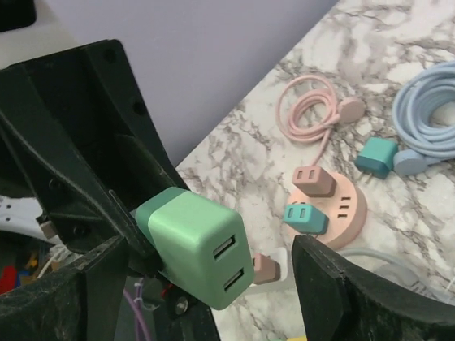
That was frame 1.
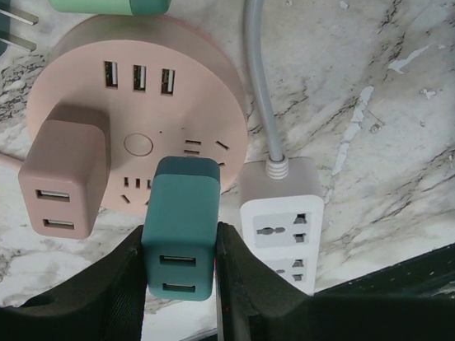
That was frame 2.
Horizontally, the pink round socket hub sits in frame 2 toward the left.
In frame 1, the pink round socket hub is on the right.
